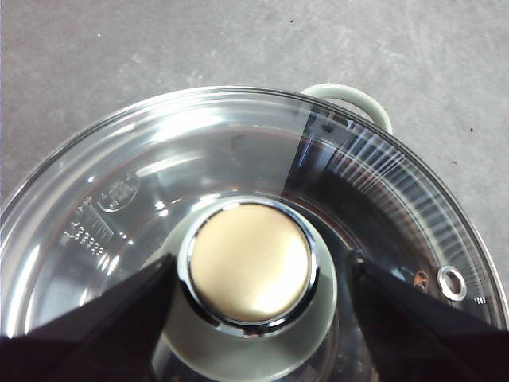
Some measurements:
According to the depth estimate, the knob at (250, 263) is 0.119 m from the camera.
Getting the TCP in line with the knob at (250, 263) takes 0.003 m to the left and 0.008 m up.
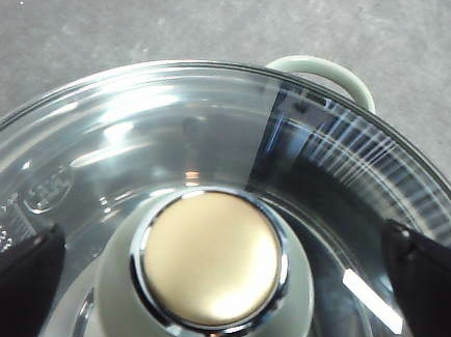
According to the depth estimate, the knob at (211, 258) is 0.135 m from the camera.
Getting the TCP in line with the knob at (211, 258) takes 0.003 m to the left and 0.007 m down.
